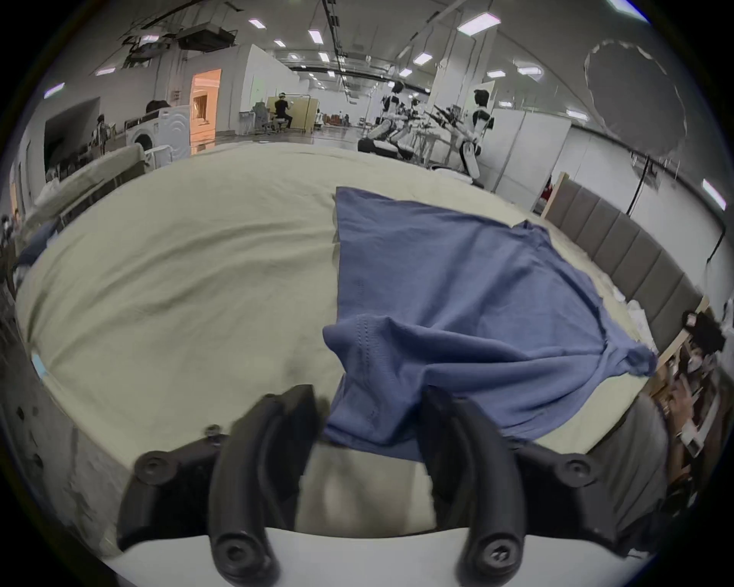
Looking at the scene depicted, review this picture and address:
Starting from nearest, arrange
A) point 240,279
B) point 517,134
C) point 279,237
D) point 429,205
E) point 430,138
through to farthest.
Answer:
point 240,279 < point 279,237 < point 429,205 < point 517,134 < point 430,138

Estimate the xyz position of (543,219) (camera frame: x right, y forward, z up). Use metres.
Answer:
(1.078, 0.993, 0.458)

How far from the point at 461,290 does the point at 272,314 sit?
0.18 metres

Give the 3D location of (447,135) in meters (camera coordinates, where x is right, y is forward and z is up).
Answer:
(1.361, 2.886, 2.698)

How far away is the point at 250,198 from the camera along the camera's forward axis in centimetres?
27.9

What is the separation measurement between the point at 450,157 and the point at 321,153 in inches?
182.62

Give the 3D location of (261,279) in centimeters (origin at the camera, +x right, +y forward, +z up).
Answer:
(-8.7, 16.6, 1.2)

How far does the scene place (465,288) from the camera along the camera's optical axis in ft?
0.69

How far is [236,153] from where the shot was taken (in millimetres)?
557

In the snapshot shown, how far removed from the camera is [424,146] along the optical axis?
3.61 metres

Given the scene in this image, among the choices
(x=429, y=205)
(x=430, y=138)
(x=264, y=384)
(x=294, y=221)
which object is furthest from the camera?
(x=430, y=138)

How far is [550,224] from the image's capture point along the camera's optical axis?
3.124 ft

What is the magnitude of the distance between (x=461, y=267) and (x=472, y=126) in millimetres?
2712

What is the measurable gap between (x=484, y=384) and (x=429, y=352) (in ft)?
0.14

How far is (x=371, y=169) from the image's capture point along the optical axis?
0.56 meters

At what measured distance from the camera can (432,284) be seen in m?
0.20

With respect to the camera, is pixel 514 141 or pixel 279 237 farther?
pixel 514 141

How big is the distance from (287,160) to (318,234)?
17.53 inches

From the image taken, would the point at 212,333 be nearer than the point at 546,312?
Yes

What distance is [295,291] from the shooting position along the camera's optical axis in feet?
0.54

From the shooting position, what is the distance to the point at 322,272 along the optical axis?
0.19 metres

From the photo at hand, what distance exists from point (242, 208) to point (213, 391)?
0.794 ft

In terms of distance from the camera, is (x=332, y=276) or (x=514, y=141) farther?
(x=514, y=141)
